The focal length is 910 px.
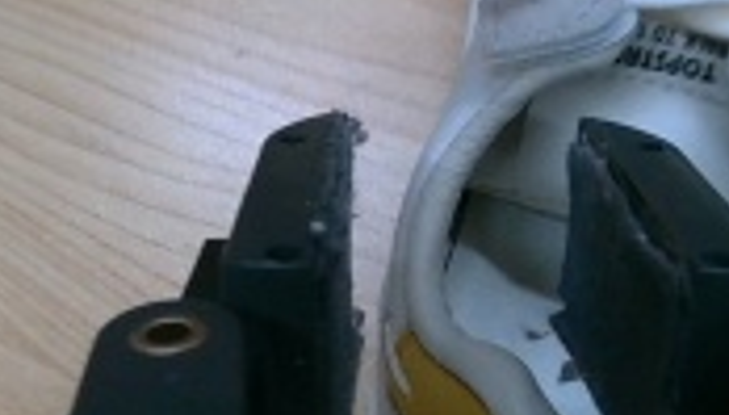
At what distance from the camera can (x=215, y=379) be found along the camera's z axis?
6.7 cm

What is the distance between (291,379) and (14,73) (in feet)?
0.43

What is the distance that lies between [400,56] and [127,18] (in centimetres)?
5.7

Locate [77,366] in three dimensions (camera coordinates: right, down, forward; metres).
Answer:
(-0.050, 0.028, 0.161)

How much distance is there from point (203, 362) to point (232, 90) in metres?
0.12

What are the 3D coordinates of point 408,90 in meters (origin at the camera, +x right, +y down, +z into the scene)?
(0.009, -0.024, 0.181)

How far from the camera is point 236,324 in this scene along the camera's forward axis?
73mm

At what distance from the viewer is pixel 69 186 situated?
0.17 metres

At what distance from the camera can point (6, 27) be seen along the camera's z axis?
189mm

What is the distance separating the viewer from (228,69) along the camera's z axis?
0.603 ft

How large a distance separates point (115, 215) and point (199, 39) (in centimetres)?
4.1

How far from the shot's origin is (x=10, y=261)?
16.9 centimetres

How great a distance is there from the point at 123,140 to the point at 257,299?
0.363 ft

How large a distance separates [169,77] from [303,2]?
3.2 centimetres

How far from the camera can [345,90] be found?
18.1 centimetres

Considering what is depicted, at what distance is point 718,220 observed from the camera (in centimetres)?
7.9

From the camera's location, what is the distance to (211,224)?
0.561 feet

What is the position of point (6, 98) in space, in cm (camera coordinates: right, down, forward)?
(-7.1, -2.2, 18.2)
